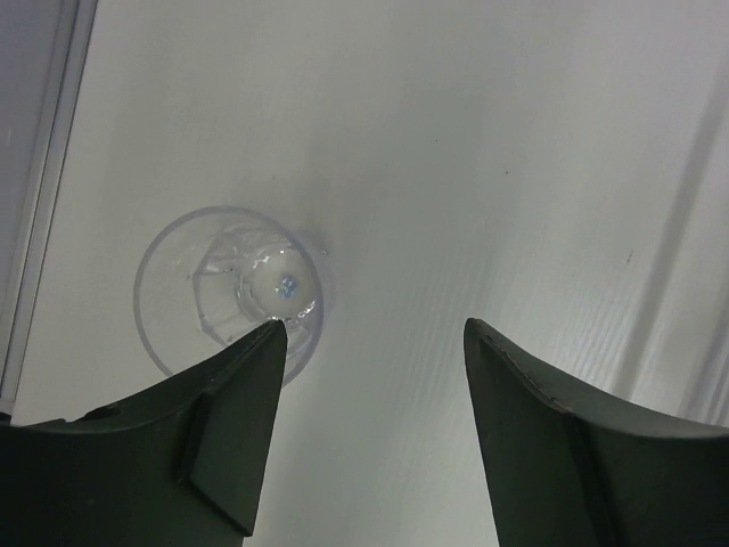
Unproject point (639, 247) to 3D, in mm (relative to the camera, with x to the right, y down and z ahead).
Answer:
(154, -15, 252)

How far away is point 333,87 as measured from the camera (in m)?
0.263

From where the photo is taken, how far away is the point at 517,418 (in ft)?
0.308

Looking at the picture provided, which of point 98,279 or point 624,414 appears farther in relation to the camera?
point 98,279

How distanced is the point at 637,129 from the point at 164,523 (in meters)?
0.282

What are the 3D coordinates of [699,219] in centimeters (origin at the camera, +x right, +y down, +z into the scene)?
(18.6, -3.1, 24.8)

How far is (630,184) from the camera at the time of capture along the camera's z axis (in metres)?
0.250

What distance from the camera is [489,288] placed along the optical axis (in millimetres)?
263

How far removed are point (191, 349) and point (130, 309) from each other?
0.159ft

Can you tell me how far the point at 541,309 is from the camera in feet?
0.855

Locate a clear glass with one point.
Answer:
[228,291]

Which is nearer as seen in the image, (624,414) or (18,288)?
(624,414)

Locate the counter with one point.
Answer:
(456,137)

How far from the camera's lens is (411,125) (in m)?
0.260

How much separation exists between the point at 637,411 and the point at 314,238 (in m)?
0.216

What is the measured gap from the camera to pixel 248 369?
108mm

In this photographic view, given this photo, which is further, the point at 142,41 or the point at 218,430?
the point at 142,41

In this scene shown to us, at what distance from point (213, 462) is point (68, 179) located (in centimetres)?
27.6

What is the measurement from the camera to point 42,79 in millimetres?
297
